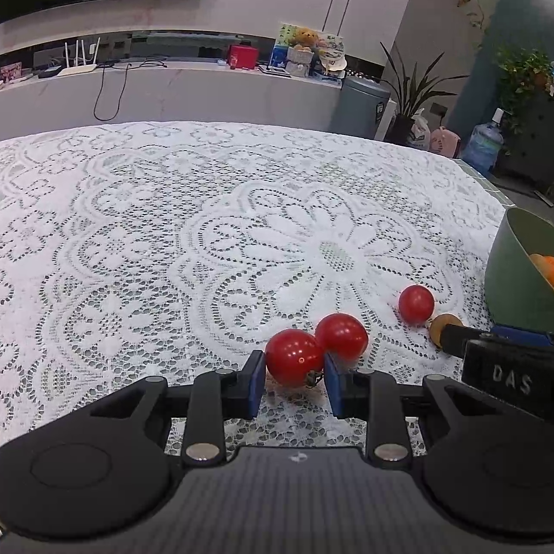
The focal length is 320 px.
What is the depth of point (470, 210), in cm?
44.0
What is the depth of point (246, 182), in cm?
32.3
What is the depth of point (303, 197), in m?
0.326
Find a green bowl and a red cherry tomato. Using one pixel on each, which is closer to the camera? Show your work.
Green bowl: at (519, 298), depth ≈ 21.0 cm
Red cherry tomato: at (292, 352), depth ≈ 14.6 cm
Compare the depths: 14.6 < 21.0
Closer: red cherry tomato
